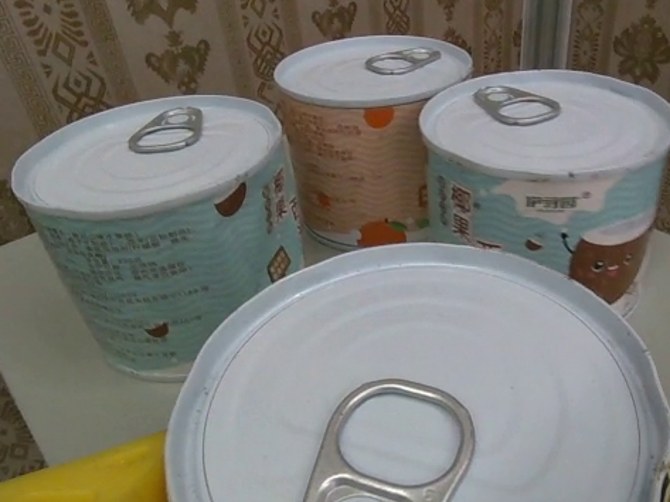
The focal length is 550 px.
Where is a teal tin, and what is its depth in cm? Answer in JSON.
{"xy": [162, 207], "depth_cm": 13.6}
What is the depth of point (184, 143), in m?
0.164
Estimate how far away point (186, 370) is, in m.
0.167
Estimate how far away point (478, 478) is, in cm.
7.6
